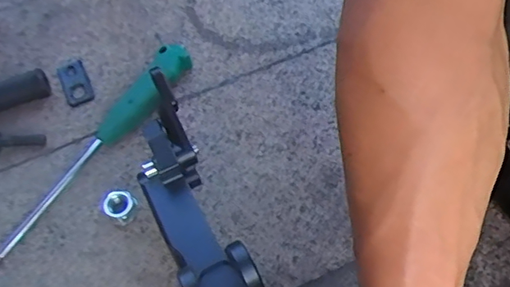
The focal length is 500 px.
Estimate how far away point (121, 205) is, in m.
0.40
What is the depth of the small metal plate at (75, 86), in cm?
48.7
